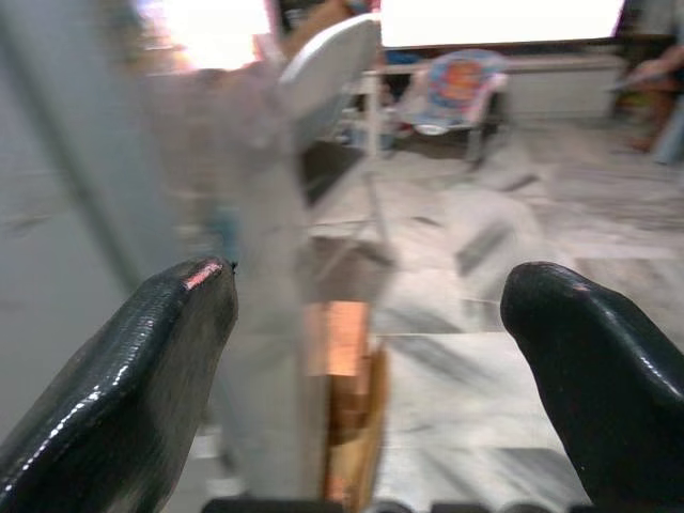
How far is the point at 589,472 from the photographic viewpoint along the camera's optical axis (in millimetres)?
74

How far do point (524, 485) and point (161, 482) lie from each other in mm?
935

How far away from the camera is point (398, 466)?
86.4 cm

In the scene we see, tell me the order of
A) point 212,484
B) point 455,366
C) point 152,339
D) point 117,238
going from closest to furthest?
point 152,339
point 117,238
point 212,484
point 455,366

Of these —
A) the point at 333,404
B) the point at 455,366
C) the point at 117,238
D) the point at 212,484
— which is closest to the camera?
the point at 117,238

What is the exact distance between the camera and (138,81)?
23.2 centimetres

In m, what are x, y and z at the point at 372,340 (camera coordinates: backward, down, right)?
(-1.105, 0.206, 0.072)

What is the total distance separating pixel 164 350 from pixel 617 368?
7.0cm

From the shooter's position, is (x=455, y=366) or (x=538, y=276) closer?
(x=538, y=276)

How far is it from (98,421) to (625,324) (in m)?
0.080

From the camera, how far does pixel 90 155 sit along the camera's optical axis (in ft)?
0.700

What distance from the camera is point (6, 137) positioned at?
0.205m

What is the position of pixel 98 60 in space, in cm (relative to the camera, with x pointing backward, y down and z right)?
(-20.3, -9.4, -11.6)

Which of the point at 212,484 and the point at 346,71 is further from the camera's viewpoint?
the point at 346,71

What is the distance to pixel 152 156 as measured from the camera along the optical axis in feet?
0.799

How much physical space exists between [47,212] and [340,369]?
26.00 inches

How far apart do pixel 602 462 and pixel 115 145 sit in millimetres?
236

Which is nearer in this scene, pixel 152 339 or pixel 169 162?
pixel 152 339

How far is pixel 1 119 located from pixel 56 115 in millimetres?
24

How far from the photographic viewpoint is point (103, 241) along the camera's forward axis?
241 mm

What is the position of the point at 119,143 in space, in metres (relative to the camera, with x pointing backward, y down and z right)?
(-0.221, -0.060, -0.115)

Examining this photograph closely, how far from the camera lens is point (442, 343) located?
108.5cm

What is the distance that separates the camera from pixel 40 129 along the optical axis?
20.3 centimetres
